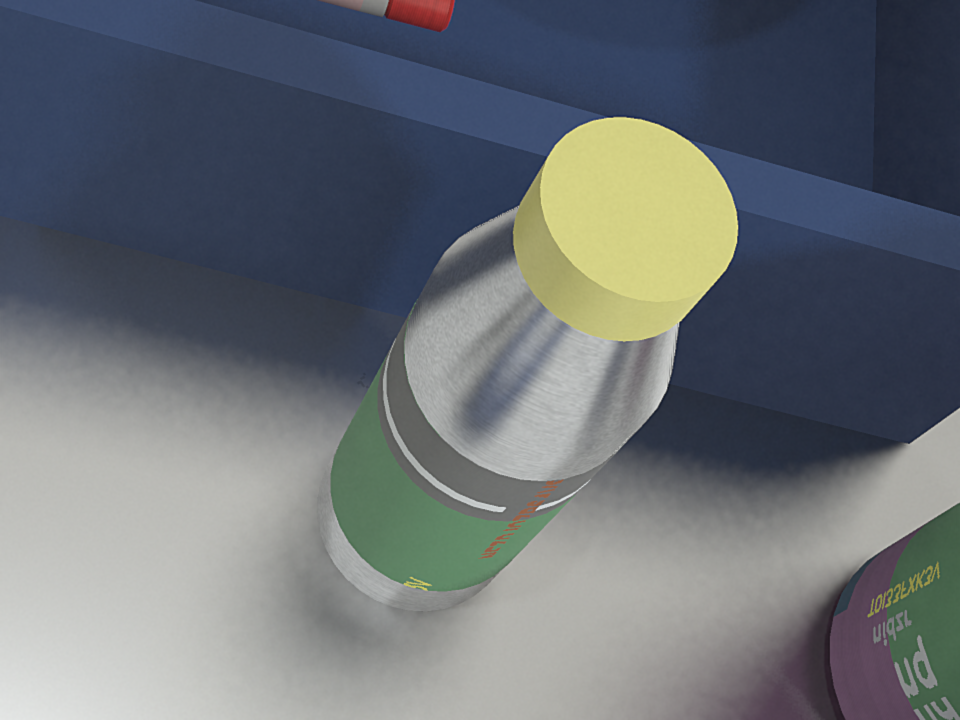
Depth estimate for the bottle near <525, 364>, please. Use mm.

~241 millimeters.

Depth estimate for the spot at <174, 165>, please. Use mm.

~318 millimeters.

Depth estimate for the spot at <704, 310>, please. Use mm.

~342 millimeters.

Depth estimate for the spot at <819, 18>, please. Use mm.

~432 millimeters.

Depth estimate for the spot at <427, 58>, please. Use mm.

~390 millimeters.

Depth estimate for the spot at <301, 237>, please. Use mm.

~337 millimeters.

